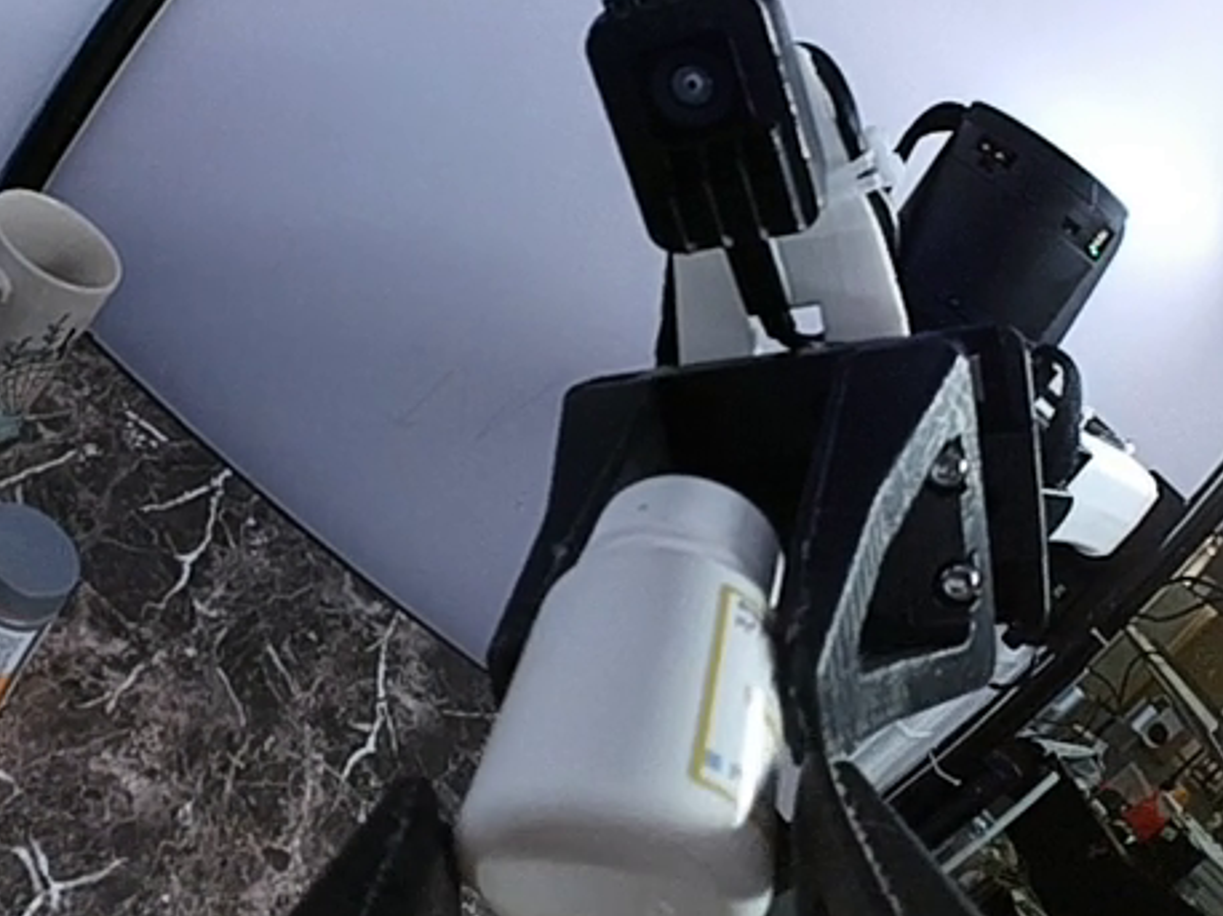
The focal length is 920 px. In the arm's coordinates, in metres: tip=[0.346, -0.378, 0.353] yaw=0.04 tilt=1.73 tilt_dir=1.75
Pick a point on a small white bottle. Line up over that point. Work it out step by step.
Small white bottle: pixel (615, 821)
Where the gripper would land: below the picture
Error right in the picture ≈ -0.009 m
Error up in the picture ≈ -0.013 m (measured parallel to the ground, though from here the point appears above the landing spot)
Picture right, in the arm's axes = (cos(yaw), sin(yaw)) = (cos(0.04), sin(0.04)) = (0.999, 0.040)
Picture up, in the arm's axes = (-sin(yaw), cos(yaw)) = (-0.040, 0.999)
Move = error right × picture right + error up × picture up = -0.009 × (0.999, 0.040) + (-0.013) × (-0.040, 0.999) = (-0.008, -0.013) m
Target = tip + move = (0.346, -0.378) + (-0.008, -0.013) = (0.338, -0.391) m
Length of the move = √((-0.008)² + (-0.013)²) = 0.015 m
Lined up before the move (within 0.02 m)? 0.015 < 0.02, so yes
